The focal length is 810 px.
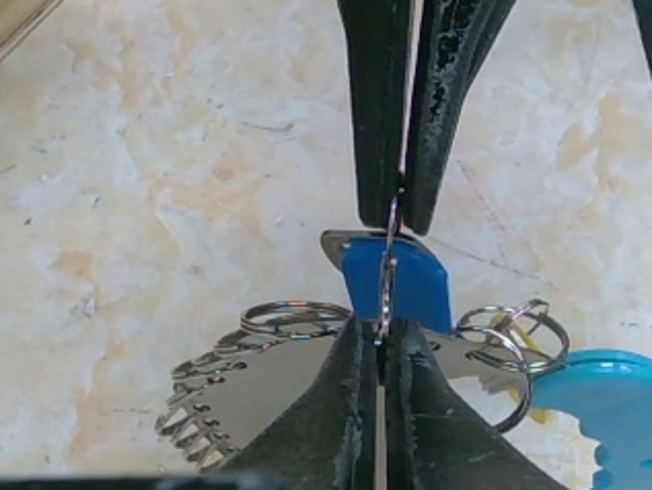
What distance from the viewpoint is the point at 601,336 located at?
317mm

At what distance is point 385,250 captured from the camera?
0.146m

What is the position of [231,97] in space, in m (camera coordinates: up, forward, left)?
(0.076, 0.416, 0.048)

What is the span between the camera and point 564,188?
35.5 cm

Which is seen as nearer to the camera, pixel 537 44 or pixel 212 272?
pixel 212 272

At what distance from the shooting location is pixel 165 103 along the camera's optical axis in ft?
1.385

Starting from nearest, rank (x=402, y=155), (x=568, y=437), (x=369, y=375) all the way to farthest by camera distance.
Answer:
(x=369, y=375)
(x=402, y=155)
(x=568, y=437)

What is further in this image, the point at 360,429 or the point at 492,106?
the point at 492,106

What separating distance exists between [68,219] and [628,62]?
0.925ft

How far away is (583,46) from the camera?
0.396 meters

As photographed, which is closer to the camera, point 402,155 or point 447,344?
point 402,155

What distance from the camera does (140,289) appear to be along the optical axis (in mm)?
365

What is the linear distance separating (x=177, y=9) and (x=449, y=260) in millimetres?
225

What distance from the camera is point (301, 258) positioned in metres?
0.360

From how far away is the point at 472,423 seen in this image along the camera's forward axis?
0.095m

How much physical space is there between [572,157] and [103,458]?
0.788 feet

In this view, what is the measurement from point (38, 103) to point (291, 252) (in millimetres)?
175

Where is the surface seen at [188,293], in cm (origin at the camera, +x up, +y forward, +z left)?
(-2.1, 36.1, 6.0)

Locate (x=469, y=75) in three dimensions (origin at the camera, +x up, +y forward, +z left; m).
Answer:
(0.028, 0.133, -0.024)

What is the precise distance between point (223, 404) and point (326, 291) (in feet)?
0.562

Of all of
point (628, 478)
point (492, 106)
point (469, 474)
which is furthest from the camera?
point (492, 106)

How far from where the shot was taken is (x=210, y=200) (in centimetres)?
38.5
